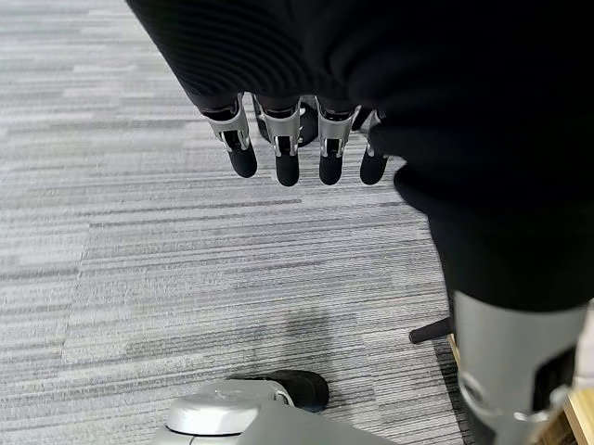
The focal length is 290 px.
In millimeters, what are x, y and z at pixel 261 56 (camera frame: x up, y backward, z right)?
(43, -69, -10)

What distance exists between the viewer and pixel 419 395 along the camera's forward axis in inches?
19.85

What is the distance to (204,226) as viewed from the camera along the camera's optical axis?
600mm

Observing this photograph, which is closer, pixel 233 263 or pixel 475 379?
pixel 475 379

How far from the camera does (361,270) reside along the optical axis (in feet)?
1.94

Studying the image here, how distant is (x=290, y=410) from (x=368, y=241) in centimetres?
46.5

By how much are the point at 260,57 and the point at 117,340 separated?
0.56 metres

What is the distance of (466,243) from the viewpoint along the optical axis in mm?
62

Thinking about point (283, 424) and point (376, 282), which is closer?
point (283, 424)

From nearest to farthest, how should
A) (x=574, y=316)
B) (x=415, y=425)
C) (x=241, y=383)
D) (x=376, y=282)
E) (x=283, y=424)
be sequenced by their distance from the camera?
(x=574, y=316) < (x=283, y=424) < (x=241, y=383) < (x=415, y=425) < (x=376, y=282)

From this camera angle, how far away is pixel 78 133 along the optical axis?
68.4 cm

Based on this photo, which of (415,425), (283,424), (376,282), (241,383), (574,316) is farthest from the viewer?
(376,282)

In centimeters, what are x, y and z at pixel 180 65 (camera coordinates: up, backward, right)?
(4.5, -7.6, -3.2)

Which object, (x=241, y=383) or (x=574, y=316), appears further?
(x=241, y=383)

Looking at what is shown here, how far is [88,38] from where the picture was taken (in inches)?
34.58

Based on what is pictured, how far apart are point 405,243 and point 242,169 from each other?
52.6cm

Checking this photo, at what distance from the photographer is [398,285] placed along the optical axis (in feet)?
1.92

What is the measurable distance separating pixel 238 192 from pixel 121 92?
45.3 cm

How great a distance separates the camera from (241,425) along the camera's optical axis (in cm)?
19.6

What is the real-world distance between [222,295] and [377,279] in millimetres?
304

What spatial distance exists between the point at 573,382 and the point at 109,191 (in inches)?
28.97

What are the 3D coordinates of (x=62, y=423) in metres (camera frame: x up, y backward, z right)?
(-0.280, -0.438, -0.365)

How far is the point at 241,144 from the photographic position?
0.511 ft
